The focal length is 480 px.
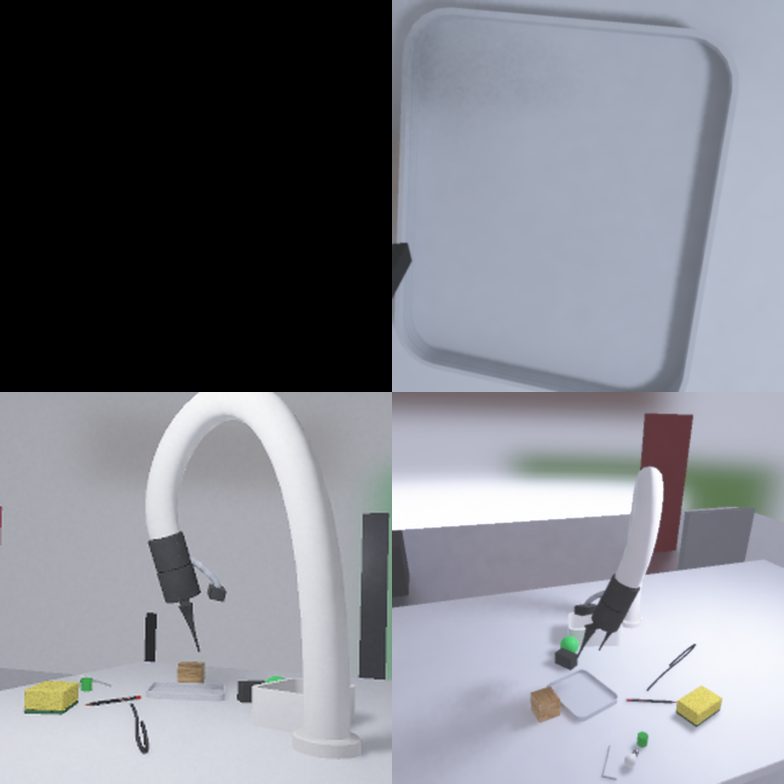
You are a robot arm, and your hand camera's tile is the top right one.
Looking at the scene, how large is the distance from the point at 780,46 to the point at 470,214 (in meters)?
0.14

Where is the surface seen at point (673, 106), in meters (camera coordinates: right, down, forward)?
(0.034, -0.035, 0.192)

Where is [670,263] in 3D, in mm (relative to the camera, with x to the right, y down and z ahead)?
(35, 28, 204)

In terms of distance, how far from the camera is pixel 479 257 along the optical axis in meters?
0.22

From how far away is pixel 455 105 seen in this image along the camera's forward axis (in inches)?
8.24

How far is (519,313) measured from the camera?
0.728 ft

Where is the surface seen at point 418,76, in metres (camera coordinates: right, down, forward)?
(-0.073, -0.051, 0.208)

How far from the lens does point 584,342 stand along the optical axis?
21.8 cm

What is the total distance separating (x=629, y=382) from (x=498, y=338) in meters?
0.06

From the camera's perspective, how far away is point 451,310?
22.9 cm

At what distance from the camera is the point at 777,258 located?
198 mm

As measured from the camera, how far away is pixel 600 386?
0.22 metres

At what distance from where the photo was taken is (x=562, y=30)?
0.20m

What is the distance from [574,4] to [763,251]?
12.6 centimetres

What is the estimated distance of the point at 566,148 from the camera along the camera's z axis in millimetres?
203
